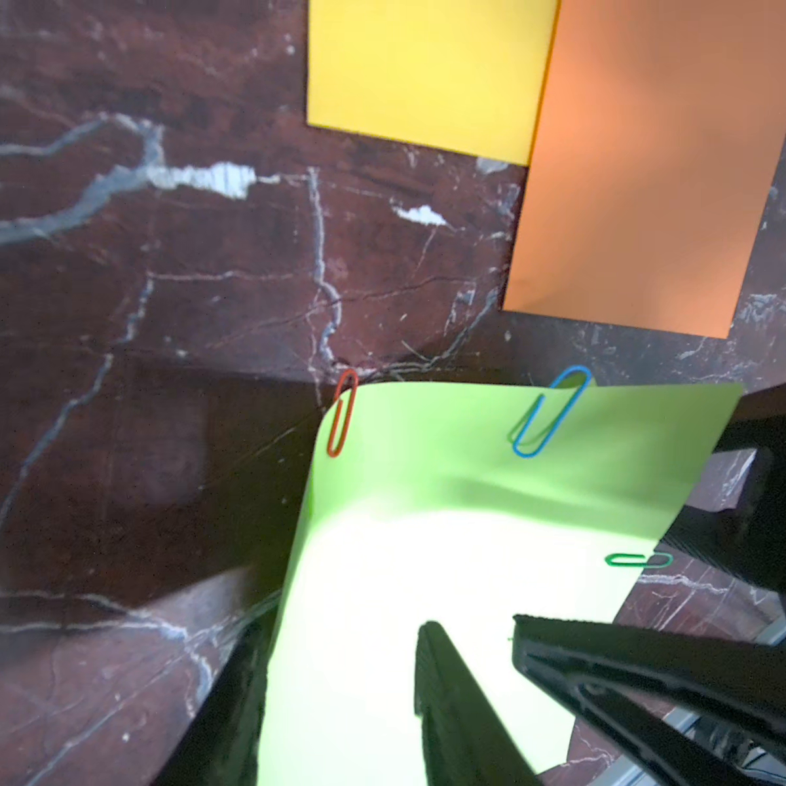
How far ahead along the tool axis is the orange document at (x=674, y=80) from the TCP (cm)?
10.9 centimeters along the approach axis.
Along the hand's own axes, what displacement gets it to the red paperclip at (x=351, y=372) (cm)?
It's 0.2 centimeters right, 4.0 centimeters up and 4.2 centimeters forward in the gripper's frame.
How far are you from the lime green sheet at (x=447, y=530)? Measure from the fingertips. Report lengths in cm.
5.7 centimeters.
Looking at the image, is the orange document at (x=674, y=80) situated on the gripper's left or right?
Right, no doubt.
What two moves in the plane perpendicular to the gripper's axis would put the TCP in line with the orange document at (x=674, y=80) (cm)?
Move 10.8 centimeters right and 10.8 centimeters up.
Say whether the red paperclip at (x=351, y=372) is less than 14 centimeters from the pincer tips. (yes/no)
Yes.
